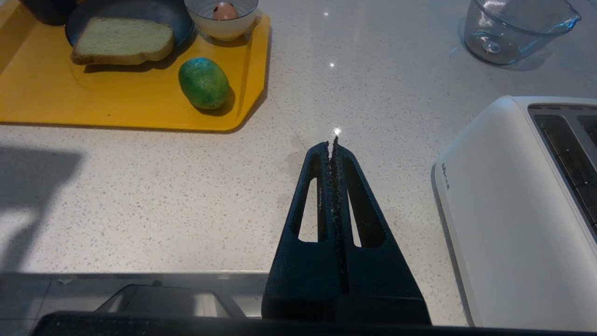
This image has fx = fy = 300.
If a divider is placed between the white toaster and the lime, on which side of it in the image does the lime end up, right or left?
Left
Which is nearer the left edge of the frame, the white toaster or the lime?
The lime
Would a student be correct in claiming the camera is closer to the lime than to the white toaster?
No
To touch the white toaster, would the camera have to travel farther than the lime is from it?
No
